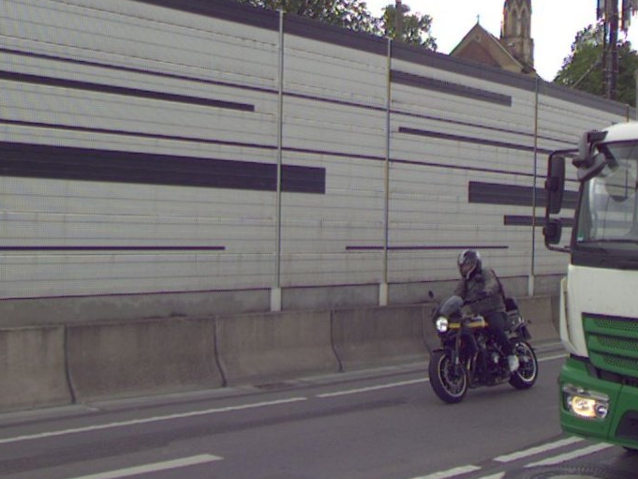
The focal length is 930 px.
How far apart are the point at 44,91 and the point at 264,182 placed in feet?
11.9

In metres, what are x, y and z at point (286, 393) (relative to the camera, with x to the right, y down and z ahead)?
(-0.38, 1.73, 10.82)

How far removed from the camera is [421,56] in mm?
16313

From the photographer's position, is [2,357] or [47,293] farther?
[47,293]

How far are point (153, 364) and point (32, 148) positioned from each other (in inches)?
115

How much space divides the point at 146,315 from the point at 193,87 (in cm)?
307

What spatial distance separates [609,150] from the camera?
6.83 metres

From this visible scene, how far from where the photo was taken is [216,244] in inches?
520

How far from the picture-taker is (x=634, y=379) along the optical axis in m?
6.44

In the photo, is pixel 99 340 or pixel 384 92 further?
pixel 384 92

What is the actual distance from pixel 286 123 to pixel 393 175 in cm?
261

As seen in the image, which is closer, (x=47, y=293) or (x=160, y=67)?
(x=47, y=293)

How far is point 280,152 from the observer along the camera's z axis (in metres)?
14.0

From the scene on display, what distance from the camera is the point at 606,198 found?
22.9ft

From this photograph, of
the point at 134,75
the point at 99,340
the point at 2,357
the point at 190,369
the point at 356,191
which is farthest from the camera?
the point at 356,191

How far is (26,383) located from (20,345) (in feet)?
1.31

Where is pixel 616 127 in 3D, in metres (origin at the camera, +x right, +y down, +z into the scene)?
(2.16, -0.78, 6.73)

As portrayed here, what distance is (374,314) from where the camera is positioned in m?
13.4

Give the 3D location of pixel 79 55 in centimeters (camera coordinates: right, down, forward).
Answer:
(-300, -221, 1165)

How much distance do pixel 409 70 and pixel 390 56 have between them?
0.60 meters

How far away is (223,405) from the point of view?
9909 mm

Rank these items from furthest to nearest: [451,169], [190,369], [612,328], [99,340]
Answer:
1. [451,169]
2. [190,369]
3. [99,340]
4. [612,328]

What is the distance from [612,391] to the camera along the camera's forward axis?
6487mm
